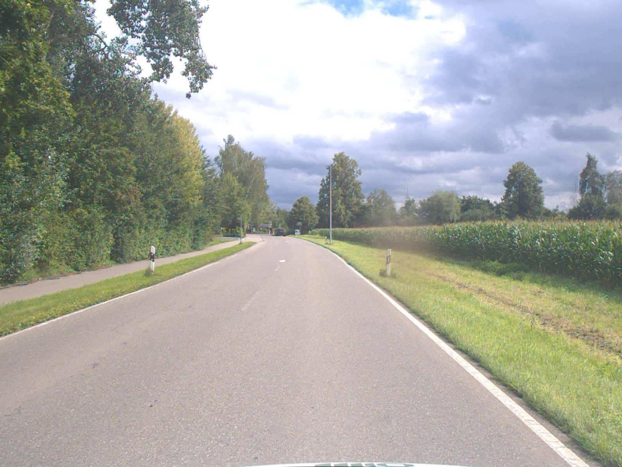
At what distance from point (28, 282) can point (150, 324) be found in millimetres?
13594

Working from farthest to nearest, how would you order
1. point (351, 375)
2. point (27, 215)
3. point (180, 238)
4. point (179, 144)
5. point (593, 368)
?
point (180, 238)
point (179, 144)
point (27, 215)
point (593, 368)
point (351, 375)

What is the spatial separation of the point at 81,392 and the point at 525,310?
10053 mm

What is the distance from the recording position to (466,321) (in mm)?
10168

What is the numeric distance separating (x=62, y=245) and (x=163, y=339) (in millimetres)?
17376

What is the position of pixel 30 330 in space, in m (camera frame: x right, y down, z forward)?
(-4.34, 1.43, 9.88)

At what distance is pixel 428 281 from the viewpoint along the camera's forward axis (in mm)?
20410

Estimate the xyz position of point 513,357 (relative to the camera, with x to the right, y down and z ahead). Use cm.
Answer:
(238, 139, 732)

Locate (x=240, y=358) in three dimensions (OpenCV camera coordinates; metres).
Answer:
(-0.84, 1.42, 7.53)

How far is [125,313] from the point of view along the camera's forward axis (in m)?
11.7

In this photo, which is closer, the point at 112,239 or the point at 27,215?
the point at 27,215

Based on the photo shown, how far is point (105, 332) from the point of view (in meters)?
9.55

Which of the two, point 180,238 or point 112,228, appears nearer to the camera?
point 112,228

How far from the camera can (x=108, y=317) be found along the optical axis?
36.4ft

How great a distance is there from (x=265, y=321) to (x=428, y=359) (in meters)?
3.66

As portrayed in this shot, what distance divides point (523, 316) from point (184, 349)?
6.71m

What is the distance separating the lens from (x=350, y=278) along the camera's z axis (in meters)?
20.5

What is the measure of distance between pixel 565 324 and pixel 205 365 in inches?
294

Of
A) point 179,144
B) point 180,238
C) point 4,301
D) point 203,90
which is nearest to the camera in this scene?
point 4,301

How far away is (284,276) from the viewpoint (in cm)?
2083

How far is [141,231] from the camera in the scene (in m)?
36.2

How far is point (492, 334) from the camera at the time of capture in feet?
29.4

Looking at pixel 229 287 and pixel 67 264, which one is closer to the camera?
pixel 229 287
